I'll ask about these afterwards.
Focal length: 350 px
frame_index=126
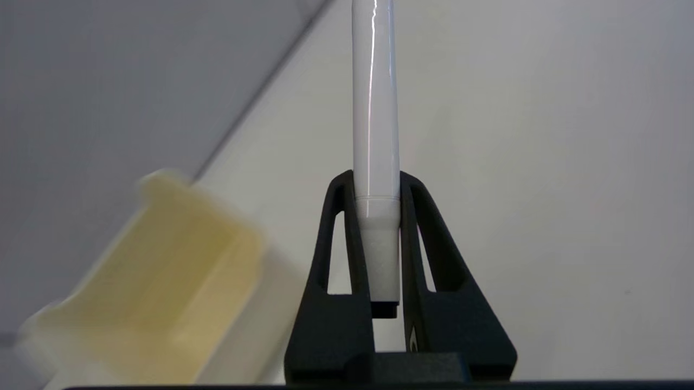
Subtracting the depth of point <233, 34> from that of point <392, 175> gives -23.8 cm.
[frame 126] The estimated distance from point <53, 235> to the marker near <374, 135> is 32.9 cm.
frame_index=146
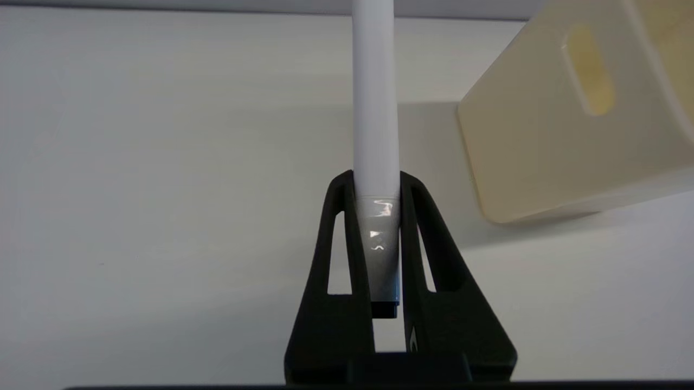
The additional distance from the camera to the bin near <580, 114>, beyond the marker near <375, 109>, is 4.0 cm.
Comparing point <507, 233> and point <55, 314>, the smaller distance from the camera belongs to point <55, 314>.
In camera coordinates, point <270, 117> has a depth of 22.4 cm.
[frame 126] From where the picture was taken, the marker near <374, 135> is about 12.2 cm away.
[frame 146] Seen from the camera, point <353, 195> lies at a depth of 10.9 cm.
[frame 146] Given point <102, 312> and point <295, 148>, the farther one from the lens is point <295, 148>.
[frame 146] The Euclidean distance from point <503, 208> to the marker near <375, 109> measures 13.7 cm.
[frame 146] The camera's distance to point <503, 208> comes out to 21.5 cm.
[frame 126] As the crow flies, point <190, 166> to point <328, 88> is 17.3 cm.
